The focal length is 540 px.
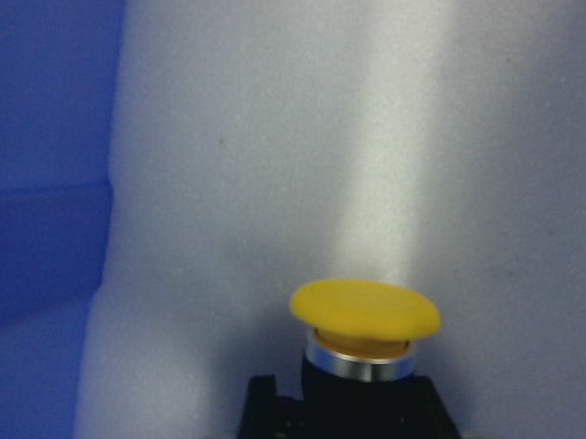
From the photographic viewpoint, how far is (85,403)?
0.572ft

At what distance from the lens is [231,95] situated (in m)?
0.165

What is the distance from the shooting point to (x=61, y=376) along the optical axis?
0.162 meters

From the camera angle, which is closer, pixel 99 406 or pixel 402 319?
pixel 402 319

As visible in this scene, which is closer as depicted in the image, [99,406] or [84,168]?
[84,168]

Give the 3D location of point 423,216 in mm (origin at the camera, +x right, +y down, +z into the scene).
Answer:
(40, -1, 164)

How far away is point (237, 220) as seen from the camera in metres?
0.168

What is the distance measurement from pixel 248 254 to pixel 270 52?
63 millimetres

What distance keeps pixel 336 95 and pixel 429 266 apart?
6.0 centimetres

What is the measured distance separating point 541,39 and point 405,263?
78 millimetres

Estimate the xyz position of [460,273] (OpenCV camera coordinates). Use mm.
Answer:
(52, 17, 164)

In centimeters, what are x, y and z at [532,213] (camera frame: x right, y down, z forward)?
(7.2, -0.2, 16.1)

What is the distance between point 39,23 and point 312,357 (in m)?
0.106

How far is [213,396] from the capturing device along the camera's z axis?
6.79 inches

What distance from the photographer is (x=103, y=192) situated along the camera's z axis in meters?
0.163

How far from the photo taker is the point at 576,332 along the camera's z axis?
0.162 m

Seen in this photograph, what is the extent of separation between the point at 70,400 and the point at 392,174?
4.84 inches

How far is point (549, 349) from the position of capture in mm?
163

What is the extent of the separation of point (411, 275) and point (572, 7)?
93 mm

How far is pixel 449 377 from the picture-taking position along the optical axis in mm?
166
